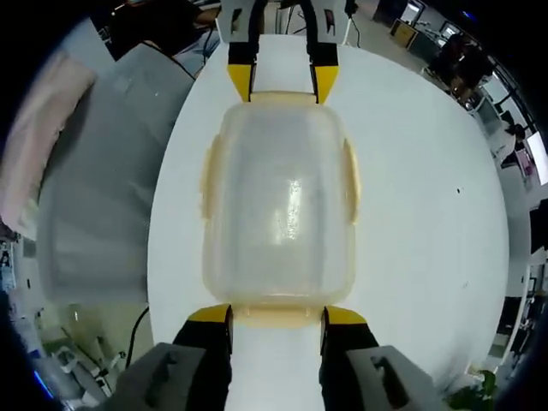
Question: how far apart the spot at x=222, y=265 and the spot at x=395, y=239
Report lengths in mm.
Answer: approx 231 millimeters

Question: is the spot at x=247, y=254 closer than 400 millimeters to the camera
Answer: Yes.

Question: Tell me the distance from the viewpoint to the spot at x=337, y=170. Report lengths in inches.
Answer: Approximately 7.7 inches.

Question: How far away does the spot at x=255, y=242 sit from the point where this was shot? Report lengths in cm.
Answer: I'd estimate 17.5 centimeters.

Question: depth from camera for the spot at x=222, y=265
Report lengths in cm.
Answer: I'd say 17.0 centimeters.

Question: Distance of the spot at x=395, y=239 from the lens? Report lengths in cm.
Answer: Looks like 21.8 centimeters.

